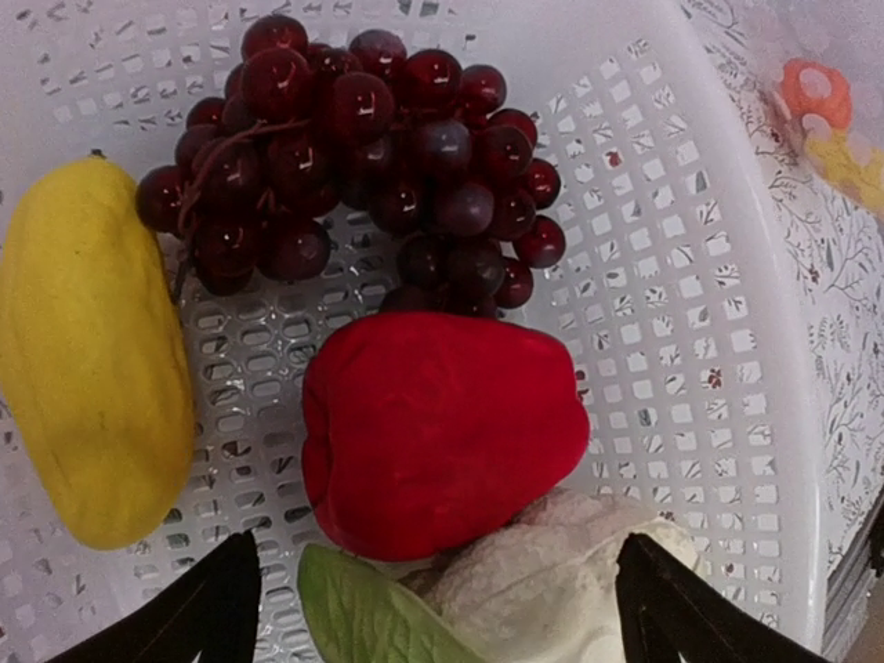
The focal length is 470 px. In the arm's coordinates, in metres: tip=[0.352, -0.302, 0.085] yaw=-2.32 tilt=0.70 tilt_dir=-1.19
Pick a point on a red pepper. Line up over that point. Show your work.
Red pepper: at (446, 420)
Spot straight below the gripper: (424, 550)
Error right in the picture ≈ 0.006 m
Error up in the picture ≈ 0.032 m
Picture right, in the arm's axes = (cos(yaw), sin(yaw)) = (cos(-2.32), sin(-2.32)) = (-0.681, -0.732)
Picture up, in the arm's axes = (-sin(yaw), cos(yaw)) = (0.732, -0.681)
Move = error right × picture right + error up × picture up = 0.006 × (-0.681, -0.732) + 0.032 × (0.732, -0.681) = (0.019, -0.026) m
Goal = tip + move = (0.352, -0.302) + (0.019, -0.026) = (0.371, -0.328) m
Distance to move = √(0.019² + (-0.026)²) = 0.032 m
Already lined up (within 0.02 m)? 0.032 ≥ 0.02, so no
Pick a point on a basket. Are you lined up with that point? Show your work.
Basket: at (670, 303)
Spot straight below the gripper: (424, 550)
Error right in the picture ≈ 0.087 m
Error up in the picture ≈ 0.068 m
Picture right, in the arm's axes = (cos(yaw), sin(yaw)) = (cos(-2.32), sin(-2.32)) = (-0.681, -0.732)
Picture up, in the arm's axes = (-sin(yaw), cos(yaw)) = (0.732, -0.681)
Move = error right × picture right + error up × picture up = 0.087 × (-0.681, -0.732) + 0.068 × (0.732, -0.681) = (-0.009, -0.110) m
Goal = tip + move = (0.352, -0.302) + (-0.009, -0.110) = (0.343, -0.412) m
Distance to move = √((-0.009)² + (-0.110)²) = 0.110 m
Lined up (within 0.02 m)? 0.110 ≥ 0.02, so no
